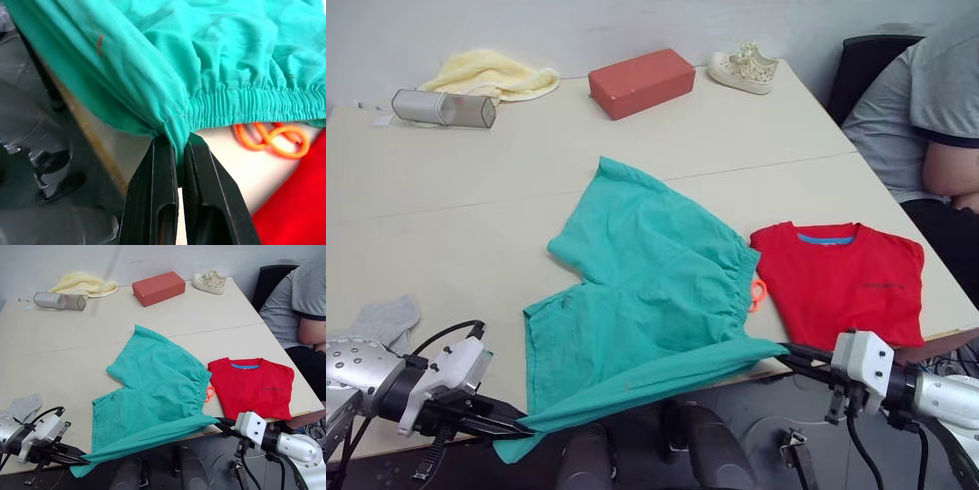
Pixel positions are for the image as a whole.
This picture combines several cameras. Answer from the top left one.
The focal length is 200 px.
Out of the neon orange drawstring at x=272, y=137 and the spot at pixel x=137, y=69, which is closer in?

The spot at pixel x=137, y=69 is nearer the lens.

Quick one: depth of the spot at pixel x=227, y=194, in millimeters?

That's 62 mm.

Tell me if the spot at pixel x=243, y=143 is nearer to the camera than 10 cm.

no

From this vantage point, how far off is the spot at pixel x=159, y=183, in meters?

Looks like 0.062 m.

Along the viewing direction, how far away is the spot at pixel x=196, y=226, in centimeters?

Looks like 6.3 cm.

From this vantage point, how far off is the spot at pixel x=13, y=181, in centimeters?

About 65.9 cm.

